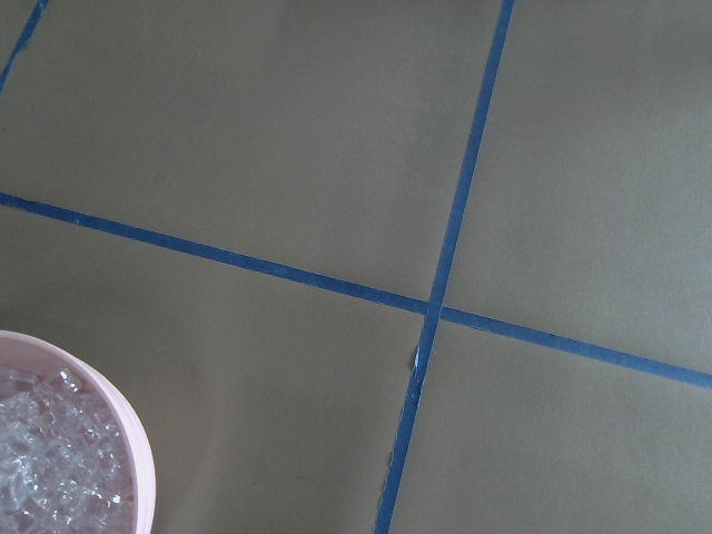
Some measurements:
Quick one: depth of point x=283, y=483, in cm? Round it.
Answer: 36
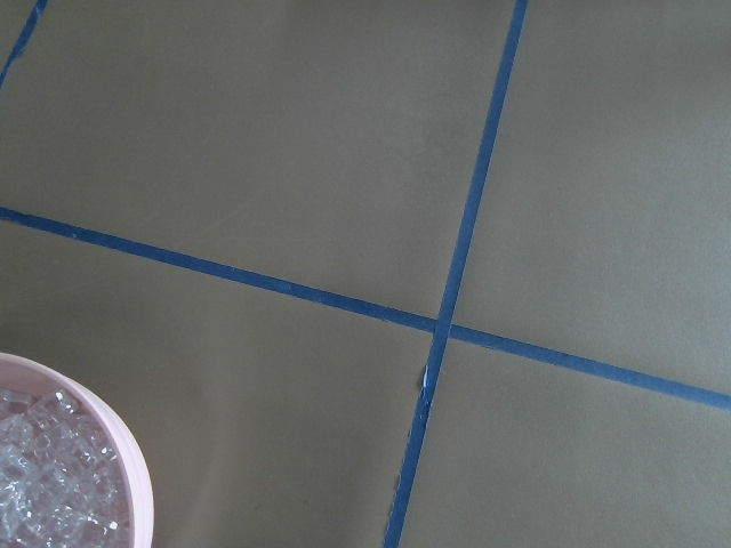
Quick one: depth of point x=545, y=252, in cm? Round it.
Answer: 40
